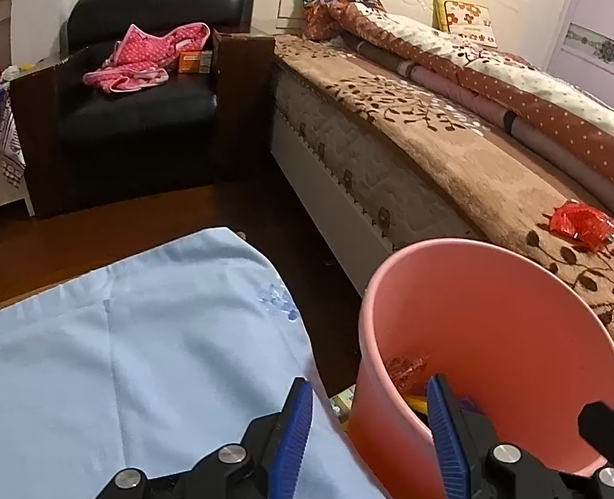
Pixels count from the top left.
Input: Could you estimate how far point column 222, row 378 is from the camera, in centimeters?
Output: 21.5 centimeters
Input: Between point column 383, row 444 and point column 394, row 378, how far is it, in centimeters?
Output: 15.6 centimeters
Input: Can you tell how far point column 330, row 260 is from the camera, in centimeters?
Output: 104.8 centimeters
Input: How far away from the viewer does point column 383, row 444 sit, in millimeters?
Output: 206 millimeters
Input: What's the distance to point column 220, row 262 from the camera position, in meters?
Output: 0.278 meters
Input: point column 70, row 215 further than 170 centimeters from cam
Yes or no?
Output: no
